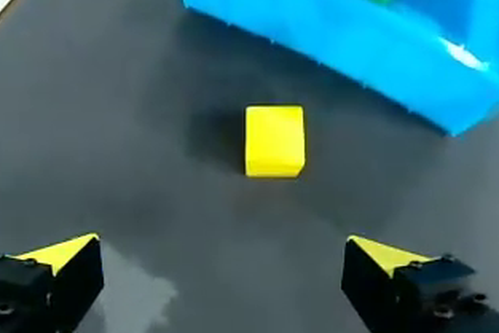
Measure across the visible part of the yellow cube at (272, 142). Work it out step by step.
Physical span ≈ 2.9 cm
Endpoints: (246, 142), (303, 142)
Span in the image = 303 − 246 = 57 px
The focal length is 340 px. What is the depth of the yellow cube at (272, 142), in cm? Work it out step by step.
Depth = focal length × physical span ÷ span in the image = 340 × 2.9 ÷ 57 = 17.3 cm
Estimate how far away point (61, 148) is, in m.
0.21
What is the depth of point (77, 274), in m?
0.09
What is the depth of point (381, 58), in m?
0.17
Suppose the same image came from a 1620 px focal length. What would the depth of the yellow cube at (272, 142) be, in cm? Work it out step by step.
Depth = focal length × physical span ÷ span in the image = 1620 × 2.9 ÷ 57 = 82.4 cm
